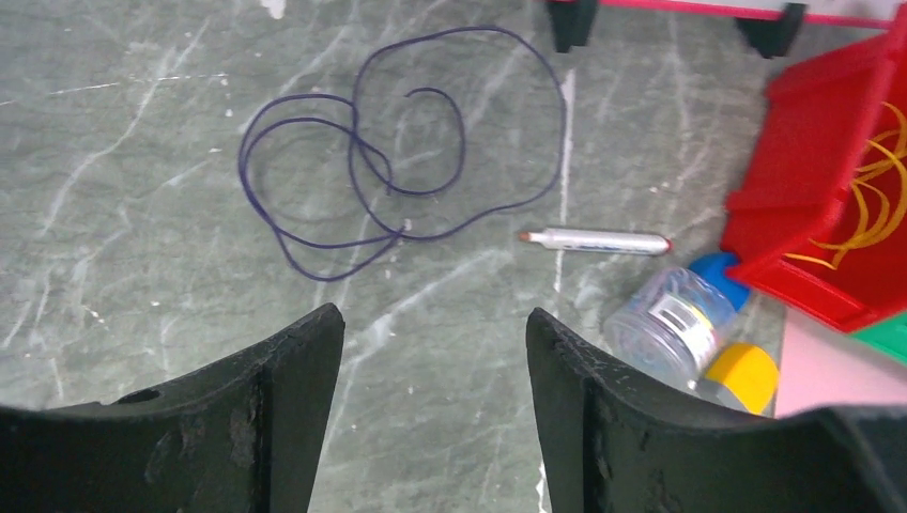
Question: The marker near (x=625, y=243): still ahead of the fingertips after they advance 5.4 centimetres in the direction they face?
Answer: Yes.

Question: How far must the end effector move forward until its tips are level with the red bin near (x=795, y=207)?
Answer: 0.123 metres.

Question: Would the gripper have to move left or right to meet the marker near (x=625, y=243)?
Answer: Right.

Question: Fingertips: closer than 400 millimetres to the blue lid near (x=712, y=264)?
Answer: Yes.

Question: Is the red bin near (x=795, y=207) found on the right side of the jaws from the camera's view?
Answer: Yes.

